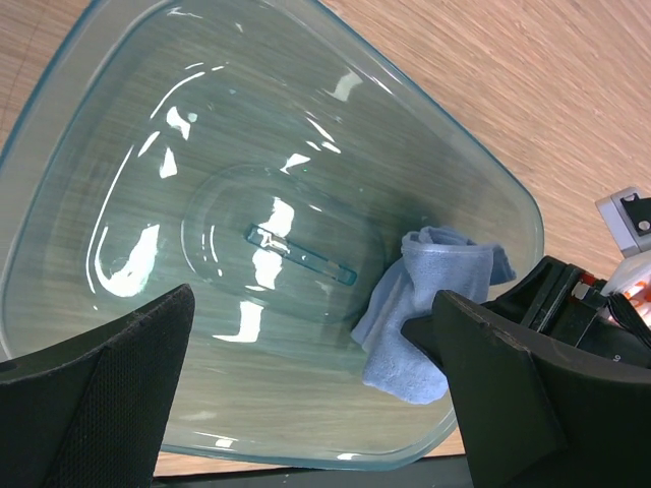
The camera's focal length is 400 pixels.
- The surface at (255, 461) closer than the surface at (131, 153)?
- Nope.
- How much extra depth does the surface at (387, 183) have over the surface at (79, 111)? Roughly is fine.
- 0.11 m.
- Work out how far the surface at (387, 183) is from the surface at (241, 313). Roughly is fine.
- 0.16 m.
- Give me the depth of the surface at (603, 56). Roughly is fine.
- 0.42 m.
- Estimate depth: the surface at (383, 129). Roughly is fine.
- 0.32 m.
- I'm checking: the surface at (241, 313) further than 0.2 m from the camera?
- Yep.
